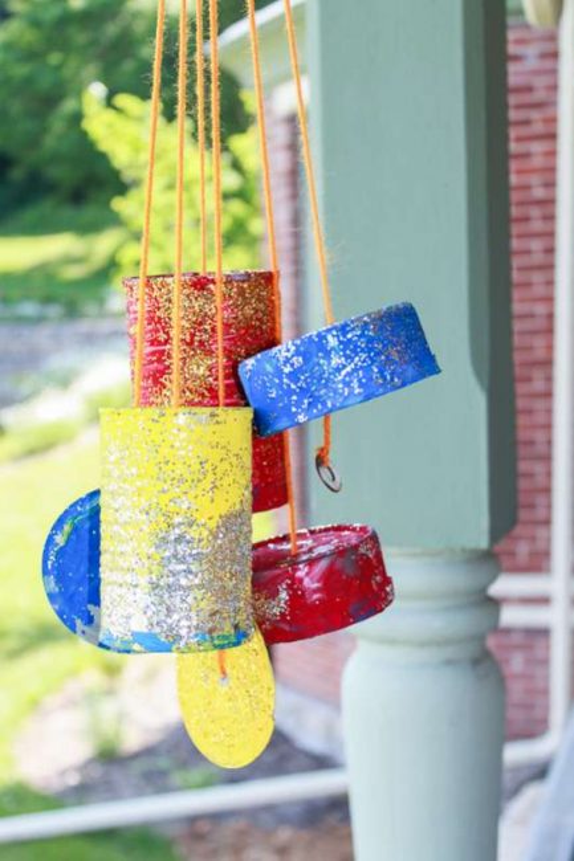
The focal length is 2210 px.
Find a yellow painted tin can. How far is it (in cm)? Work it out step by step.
Pixel: (175, 527)
Edges: (175, 411), (175, 649)
Size in the image = 649 - 411 = 238 px
True size ≈ 10.4 cm
Depth = focal length · true size / size in the image = 2210 · 10.4 / 238 = 96.6 cm
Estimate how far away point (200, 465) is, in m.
0.96
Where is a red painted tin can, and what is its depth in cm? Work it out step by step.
Pixel: (203, 354)
Edges: (171, 274), (277, 505)
Size in the image = √((277 - 171)² + (505 - 274)²) = 254 px
True size ≈ 12.1 cm
Depth = focal length · true size / size in the image = 2210 · 12.1 / 254 = 105.3 cm
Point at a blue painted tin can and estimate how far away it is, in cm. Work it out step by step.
Pixel: (337, 368)
Edges: (249, 400), (424, 337)
Size in the image = √((424 - 249)² + (400 - 337)²) = 186 px
True size ≈ 8.4 cm
Depth = focal length · true size / size in the image = 2210 · 8.4 / 186 = 99.8 cm
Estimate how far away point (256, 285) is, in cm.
107.1
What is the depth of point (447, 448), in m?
1.29
